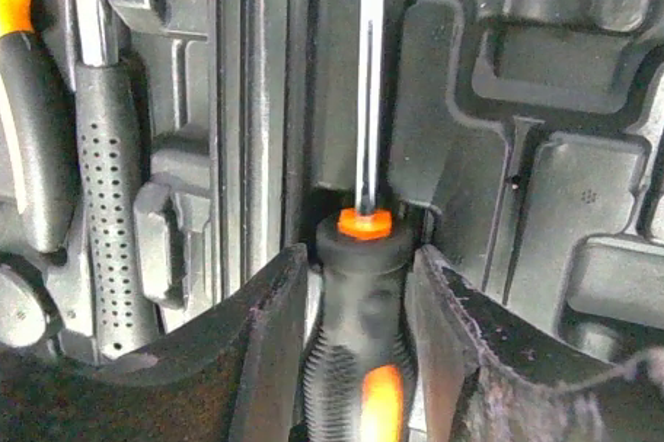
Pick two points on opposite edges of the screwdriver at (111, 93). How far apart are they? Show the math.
Actual size ≈ 1.6 cm
Endpoints: (75, 97), (132, 92)
Size in the image = sqrt((132 - 75)^2 + (97 - 92)^2) = 57 px
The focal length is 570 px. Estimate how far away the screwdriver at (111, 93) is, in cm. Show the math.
Distance = focal length * actual size / size in the image = 570 * 1.6 / 57 = 16.0 cm
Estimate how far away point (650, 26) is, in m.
0.128
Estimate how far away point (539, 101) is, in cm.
13.8
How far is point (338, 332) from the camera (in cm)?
15.1
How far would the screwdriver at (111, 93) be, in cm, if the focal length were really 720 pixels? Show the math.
Distance = focal length * actual size / size in the image = 720 * 1.6 / 57 = 20.2 cm
